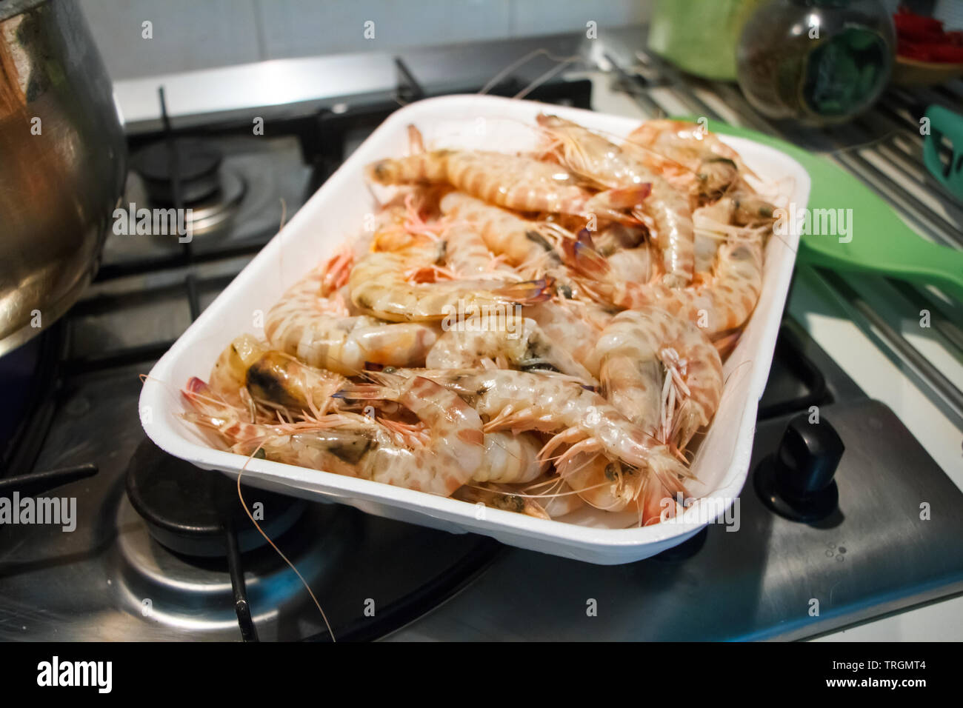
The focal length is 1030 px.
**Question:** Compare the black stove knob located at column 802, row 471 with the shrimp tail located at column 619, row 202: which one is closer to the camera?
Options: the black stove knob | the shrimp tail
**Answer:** the black stove knob

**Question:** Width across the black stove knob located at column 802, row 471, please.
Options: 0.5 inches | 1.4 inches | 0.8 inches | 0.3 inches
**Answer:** 1.4 inches

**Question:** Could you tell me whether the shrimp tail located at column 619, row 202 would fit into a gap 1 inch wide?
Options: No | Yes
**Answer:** Yes

